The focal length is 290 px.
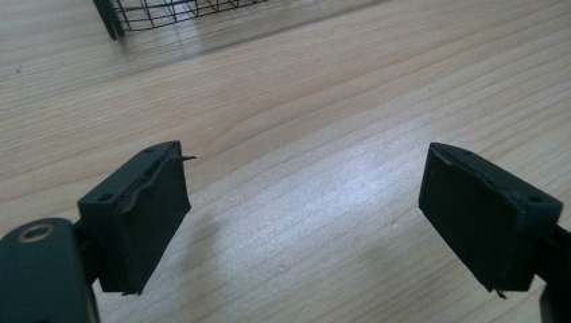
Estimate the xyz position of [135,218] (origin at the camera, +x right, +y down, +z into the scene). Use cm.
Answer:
(-3.5, 1.3, 6.8)

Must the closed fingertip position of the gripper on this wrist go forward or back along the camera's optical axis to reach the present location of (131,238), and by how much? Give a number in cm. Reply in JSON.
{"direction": "back", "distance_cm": 4.5}

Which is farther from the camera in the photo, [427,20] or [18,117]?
[427,20]

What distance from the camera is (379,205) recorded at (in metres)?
0.127

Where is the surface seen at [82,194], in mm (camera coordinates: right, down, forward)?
(-86, 14, 124)

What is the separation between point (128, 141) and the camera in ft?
0.452

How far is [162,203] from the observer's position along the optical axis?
0.081 meters

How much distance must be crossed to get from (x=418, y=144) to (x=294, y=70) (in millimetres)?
78

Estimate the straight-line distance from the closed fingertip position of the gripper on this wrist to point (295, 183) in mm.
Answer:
21

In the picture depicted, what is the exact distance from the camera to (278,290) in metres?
0.108

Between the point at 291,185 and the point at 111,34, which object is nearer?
the point at 291,185

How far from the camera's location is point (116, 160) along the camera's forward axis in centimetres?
13.2

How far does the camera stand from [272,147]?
0.458ft

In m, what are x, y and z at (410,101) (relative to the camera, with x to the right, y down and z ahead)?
(0.068, -0.033, 0.158)

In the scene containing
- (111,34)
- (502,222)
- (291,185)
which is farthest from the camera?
(111,34)

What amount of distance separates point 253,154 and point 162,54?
87 mm

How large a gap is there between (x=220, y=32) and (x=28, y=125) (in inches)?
4.40

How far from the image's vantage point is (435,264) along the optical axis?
115 millimetres

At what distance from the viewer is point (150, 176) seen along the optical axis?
7.7 cm

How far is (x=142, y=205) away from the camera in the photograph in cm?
7.1

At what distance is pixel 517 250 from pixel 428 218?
30 mm

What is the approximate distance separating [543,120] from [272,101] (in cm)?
14.5

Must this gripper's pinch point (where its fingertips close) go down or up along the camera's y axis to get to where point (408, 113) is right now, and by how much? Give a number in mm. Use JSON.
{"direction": "up", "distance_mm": 27}

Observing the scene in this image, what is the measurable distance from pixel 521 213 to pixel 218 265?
0.095 metres

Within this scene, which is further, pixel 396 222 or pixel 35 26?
pixel 35 26

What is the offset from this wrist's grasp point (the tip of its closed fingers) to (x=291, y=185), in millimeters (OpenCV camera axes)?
(-7, 8, 18)

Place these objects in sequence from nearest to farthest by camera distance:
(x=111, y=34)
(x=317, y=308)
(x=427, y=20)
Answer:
(x=317, y=308)
(x=111, y=34)
(x=427, y=20)
